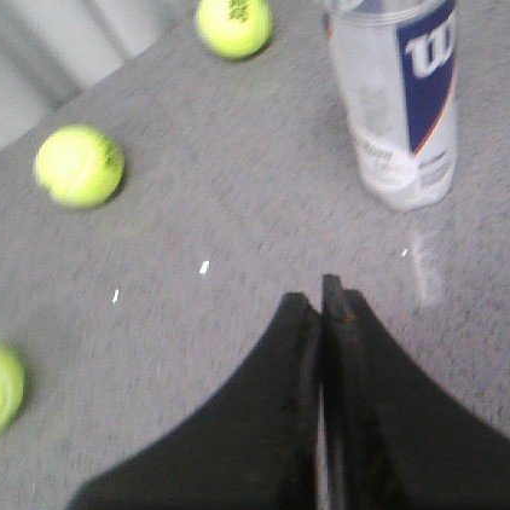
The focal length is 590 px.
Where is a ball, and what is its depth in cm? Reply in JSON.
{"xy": [233, 17], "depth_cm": 54.0}
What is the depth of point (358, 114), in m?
0.369
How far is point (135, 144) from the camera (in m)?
0.565
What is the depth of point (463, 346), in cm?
40.6
